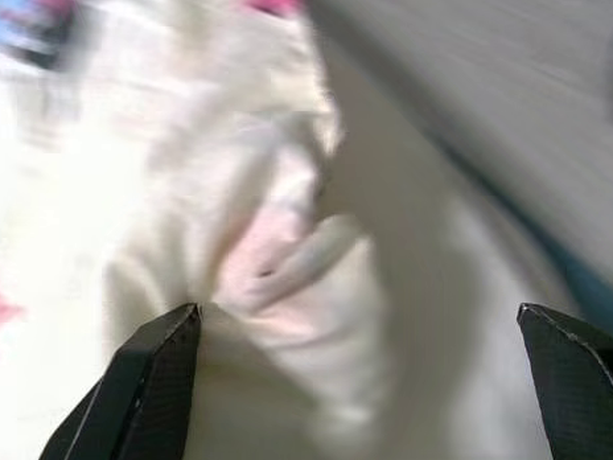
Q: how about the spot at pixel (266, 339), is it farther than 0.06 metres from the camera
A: Yes.
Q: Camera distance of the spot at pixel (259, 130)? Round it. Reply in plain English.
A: It's about 0.11 metres away.
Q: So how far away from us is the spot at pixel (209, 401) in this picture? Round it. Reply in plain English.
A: 0.10 metres from the camera.
